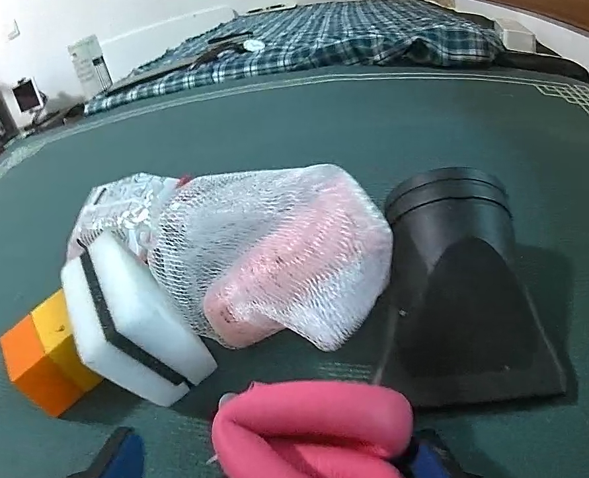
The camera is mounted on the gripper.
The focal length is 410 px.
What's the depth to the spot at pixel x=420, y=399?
roughly 4.5 in
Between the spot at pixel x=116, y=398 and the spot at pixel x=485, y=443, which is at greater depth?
the spot at pixel x=116, y=398
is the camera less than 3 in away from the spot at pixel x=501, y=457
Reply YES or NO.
NO
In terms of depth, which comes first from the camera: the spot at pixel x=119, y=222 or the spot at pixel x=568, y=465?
the spot at pixel x=568, y=465
